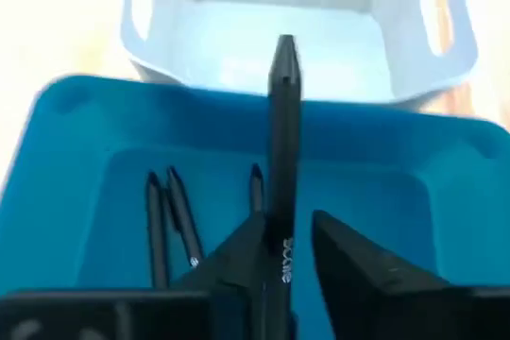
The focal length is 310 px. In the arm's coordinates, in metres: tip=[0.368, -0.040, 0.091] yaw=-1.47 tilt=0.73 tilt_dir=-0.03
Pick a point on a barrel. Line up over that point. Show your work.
Barrel: at (283, 269)
Spot straight below the gripper: (291, 226)
Offset right in the image ≈ -0.006 m
Offset up in the image ≈ -0.016 m
Image right, in the arm's axes = (cos(yaw), sin(yaw)) = (cos(-1.47), sin(-1.47)) = (0.101, -0.995)
Image up, in the arm's axes = (-sin(yaw), cos(yaw)) = (0.995, 0.101)
Move = offset right × image right + offset up × image up = -0.006 × (0.101, -0.995) + (-0.016) × (0.995, 0.101) = (-0.017, 0.004) m
Goal = tip + move = (0.368, -0.040) + (-0.017, 0.004) = (0.351, -0.036) m
Length of the move = √((-0.017)² + 0.004²) = 0.017 m
Already lined up (within 0.02 m)? 0.017 < 0.02, so yes
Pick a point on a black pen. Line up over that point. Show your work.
Black pen: at (283, 132)
Spot straight below the gripper: (291, 226)
Offset right in the image ≈ -0.008 m
Offset up in the image ≈ 0.020 m
Image right, in the arm's axes = (cos(yaw), sin(yaw)) = (cos(-1.47), sin(-1.47)) = (0.101, -0.995)
Image up, in the arm's axes = (-sin(yaw), cos(yaw)) = (0.995, 0.101)
Move = offset right × image right + offset up × image up = -0.008 × (0.101, -0.995) + 0.020 × (0.995, 0.101) = (0.019, 0.010) m
Goal = tip + move = (0.368, -0.040) + (0.019, 0.010) = (0.387, -0.030) m
Length of the move = √(0.019² + 0.010²) = 0.021 m
Already lined up (within 0.02 m)? 0.021 ≥ 0.02, so no
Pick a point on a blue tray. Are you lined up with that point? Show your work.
Blue tray: at (62, 170)
Spot straight below the gripper: (291, 226)
Offset right in the image ≈ -0.115 m
Offset up in the image ≈ 0.041 m
Image right, in the arm's axes = (cos(yaw), sin(yaw)) = (cos(-1.47), sin(-1.47)) = (0.101, -0.995)
Image up, in the arm's axes = (-sin(yaw), cos(yaw)) = (0.995, 0.101)
Move = offset right × image right + offset up × image up = -0.115 × (0.101, -0.995) + 0.041 × (0.995, 0.101) = (0.029, 0.119) m
Goal = tip + move = (0.368, -0.040) + (0.029, 0.119) = (0.397, 0.079) m
Length of the move = √(0.029² + 0.119²) = 0.122 m
Lined up (within 0.02 m)? 0.122 ≥ 0.02, so no
